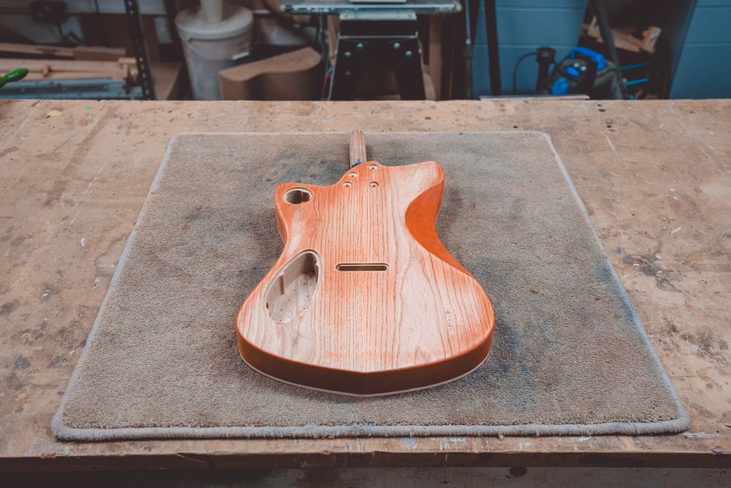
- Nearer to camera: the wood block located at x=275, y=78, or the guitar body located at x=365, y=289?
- The guitar body
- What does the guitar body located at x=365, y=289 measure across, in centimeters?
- 33.0cm
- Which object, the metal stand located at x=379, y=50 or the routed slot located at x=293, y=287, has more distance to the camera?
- The metal stand
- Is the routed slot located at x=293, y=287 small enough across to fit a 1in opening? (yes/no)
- No
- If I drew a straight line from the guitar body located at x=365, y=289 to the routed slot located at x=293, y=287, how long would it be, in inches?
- 4.5in
